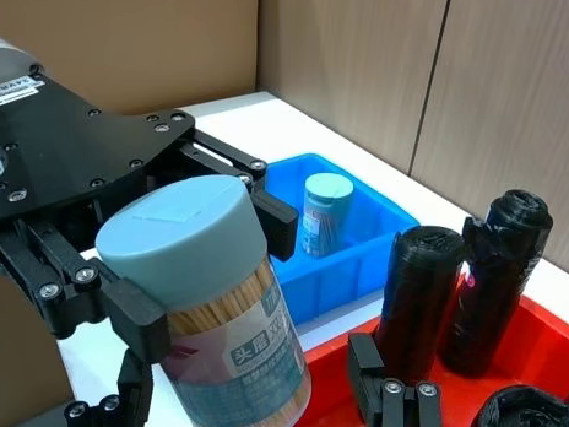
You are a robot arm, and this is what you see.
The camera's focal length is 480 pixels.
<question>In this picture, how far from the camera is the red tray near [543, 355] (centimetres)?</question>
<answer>36.7 centimetres</answer>
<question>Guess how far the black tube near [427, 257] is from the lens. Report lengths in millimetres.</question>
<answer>277 millimetres</answer>
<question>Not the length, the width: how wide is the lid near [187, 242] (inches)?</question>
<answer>1.7 inches</answer>
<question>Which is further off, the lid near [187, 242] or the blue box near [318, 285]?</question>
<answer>the blue box</answer>
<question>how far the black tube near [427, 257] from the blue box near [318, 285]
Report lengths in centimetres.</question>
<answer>15.7 centimetres</answer>
